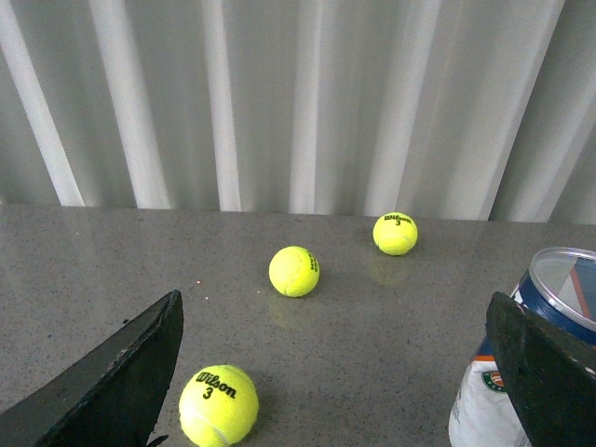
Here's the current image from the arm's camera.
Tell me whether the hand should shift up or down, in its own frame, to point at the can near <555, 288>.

down

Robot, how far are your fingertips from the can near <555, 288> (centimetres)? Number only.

19.9

